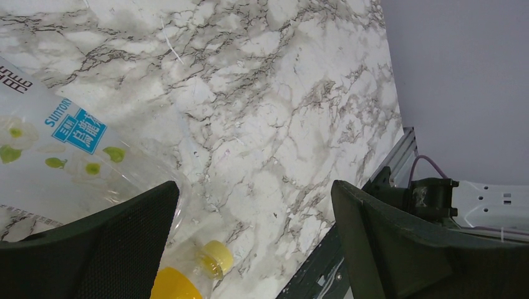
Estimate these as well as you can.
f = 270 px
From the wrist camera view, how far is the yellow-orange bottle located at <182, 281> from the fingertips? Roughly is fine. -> about 4 in
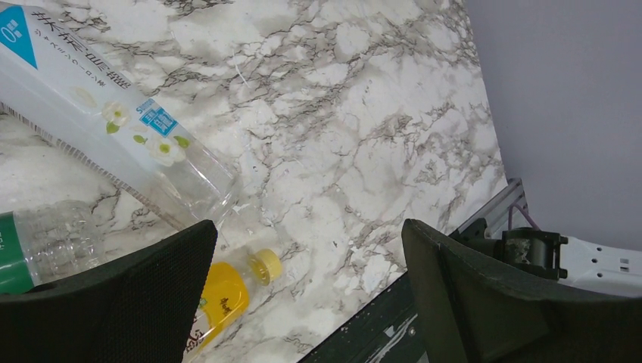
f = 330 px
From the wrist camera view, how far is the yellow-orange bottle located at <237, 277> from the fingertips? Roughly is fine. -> about 6 in
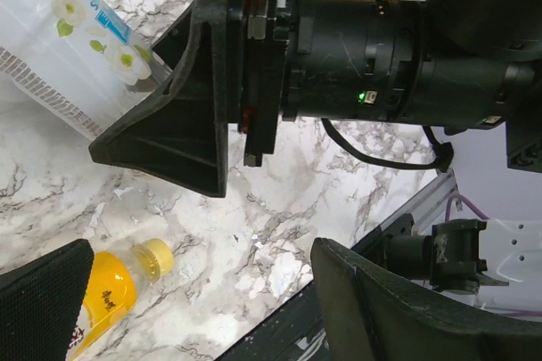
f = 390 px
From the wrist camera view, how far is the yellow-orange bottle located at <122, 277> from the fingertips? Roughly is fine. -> about 5 in
